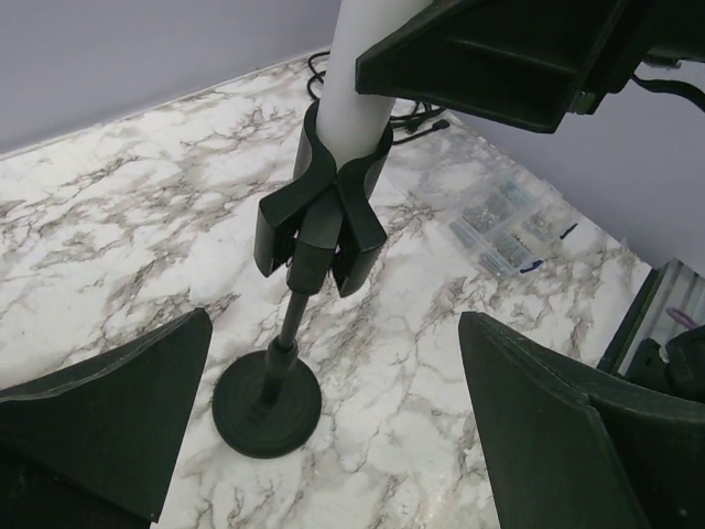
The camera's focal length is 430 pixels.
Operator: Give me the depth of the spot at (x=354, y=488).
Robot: ~42.0 centimetres
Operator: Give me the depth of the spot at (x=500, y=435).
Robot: ~11.1 centimetres
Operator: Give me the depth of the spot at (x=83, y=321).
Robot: ~44.3 centimetres
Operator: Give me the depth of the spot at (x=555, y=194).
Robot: ~76.2 centimetres
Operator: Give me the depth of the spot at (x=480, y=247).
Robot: ~63.7 centimetres
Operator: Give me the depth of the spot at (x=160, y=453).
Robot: ~11.0 centimetres
